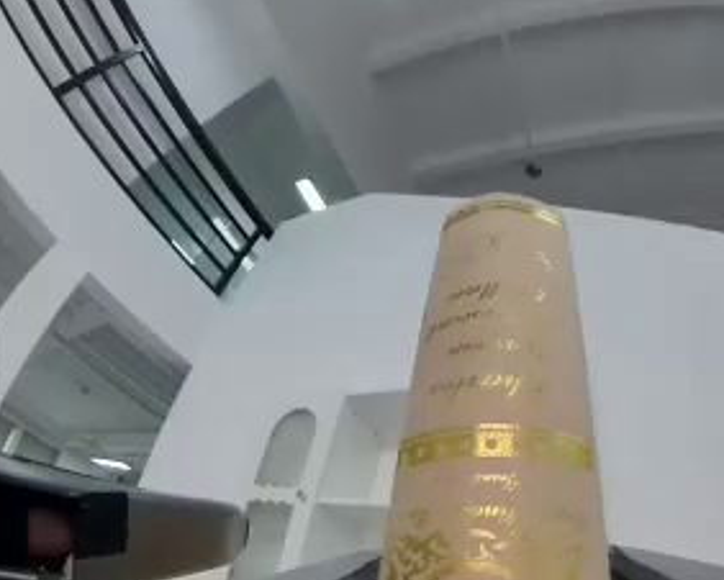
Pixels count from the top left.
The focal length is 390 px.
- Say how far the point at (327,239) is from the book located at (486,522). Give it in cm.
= 250.5
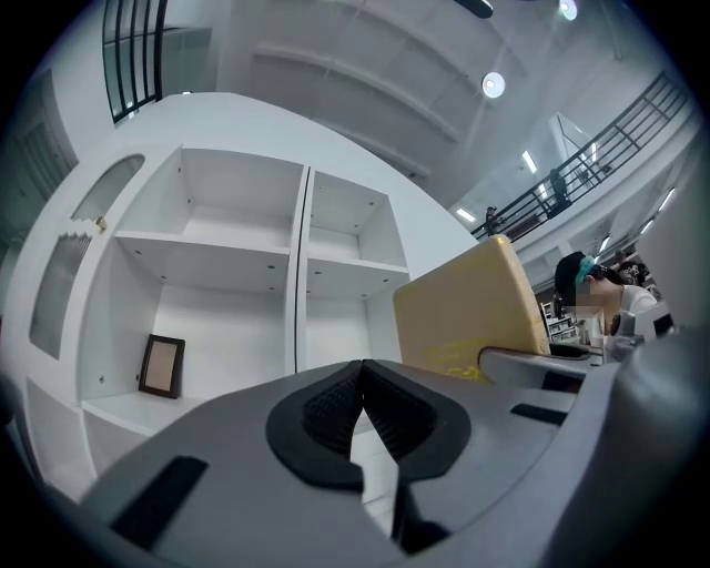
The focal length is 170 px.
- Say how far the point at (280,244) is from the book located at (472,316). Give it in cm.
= 58.9
